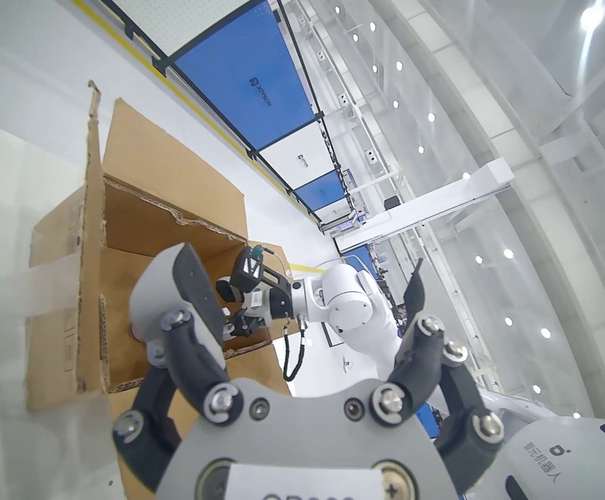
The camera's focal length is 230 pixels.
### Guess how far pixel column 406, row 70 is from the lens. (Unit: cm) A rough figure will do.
562

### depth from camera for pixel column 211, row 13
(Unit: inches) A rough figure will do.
61

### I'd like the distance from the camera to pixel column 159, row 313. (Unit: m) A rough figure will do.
0.08

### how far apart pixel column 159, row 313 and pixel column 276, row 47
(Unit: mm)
2549

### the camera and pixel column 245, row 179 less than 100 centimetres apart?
No

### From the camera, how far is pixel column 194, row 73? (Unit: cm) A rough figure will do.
189

